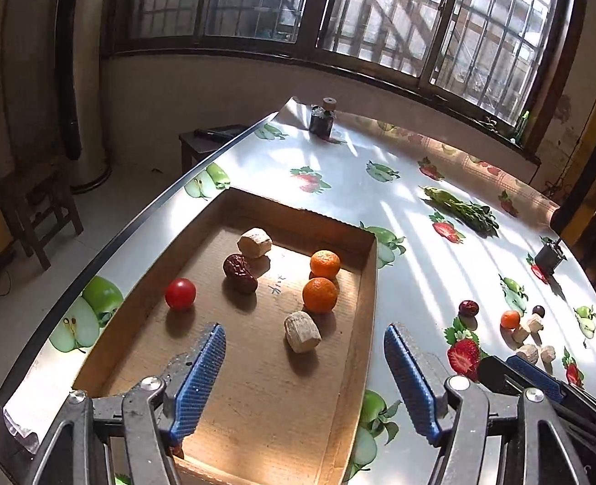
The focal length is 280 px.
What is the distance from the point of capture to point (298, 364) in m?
0.232

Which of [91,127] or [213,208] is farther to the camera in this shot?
[91,127]

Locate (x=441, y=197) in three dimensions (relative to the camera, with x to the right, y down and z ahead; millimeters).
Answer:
(288, -92, 510)

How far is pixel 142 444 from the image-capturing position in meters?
0.046

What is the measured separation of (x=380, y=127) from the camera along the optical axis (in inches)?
26.90

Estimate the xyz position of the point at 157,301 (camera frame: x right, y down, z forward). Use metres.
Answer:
(-0.139, 0.057, 0.248)

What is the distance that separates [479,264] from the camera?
401mm

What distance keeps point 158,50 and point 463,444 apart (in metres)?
1.790

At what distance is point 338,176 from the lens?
1.677ft

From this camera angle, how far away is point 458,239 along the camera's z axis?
1.452 feet

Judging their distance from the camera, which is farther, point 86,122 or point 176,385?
point 86,122

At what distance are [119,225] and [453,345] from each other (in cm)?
156.9

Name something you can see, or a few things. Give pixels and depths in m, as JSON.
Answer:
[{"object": "cardboard tray", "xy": [365, 309], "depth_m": 0.265}, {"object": "red date", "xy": [240, 267], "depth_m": 0.270}, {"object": "cherry tomato", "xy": [179, 293], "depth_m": 0.233}, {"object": "pale chunk", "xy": [301, 331], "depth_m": 0.231}]

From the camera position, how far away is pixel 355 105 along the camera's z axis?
1194 millimetres

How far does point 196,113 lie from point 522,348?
1.659 metres

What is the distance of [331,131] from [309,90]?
26.71 inches

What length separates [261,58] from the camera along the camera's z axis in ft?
3.733

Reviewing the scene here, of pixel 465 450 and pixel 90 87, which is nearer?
pixel 465 450
